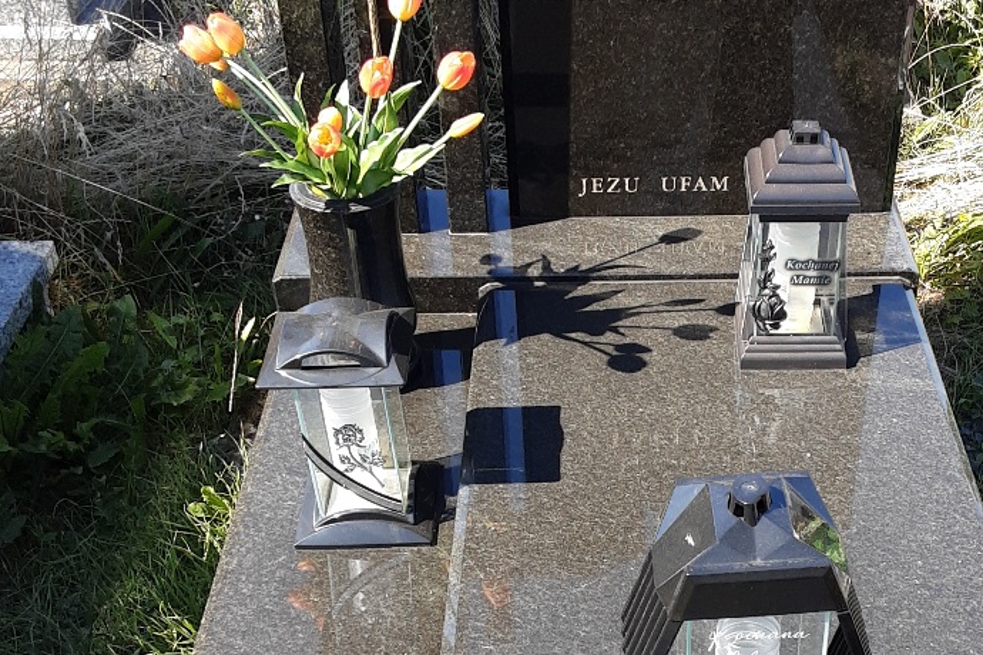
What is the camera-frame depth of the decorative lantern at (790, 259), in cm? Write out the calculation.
Edge pixels: (805, 119), (790, 368)
Real size across the view ~ 32.7 cm
Size in the image = sqrt((805 - 790)**2 + (368 - 119)**2) = 249 px
Focal length ~ 1500 px
Distance = focal length * real size / size in the image = 1500 * 32.7 / 249 = 197.0 cm
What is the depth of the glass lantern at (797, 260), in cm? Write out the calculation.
Edge pixels: (805, 119), (791, 367)
Real size across the view ~ 32.6 cm
Size in the image = sqrt((805 - 791)**2 + (367 - 119)**2) = 248 px
Distance = focal length * real size / size in the image = 1500 * 32.6 / 248 = 197.2 cm
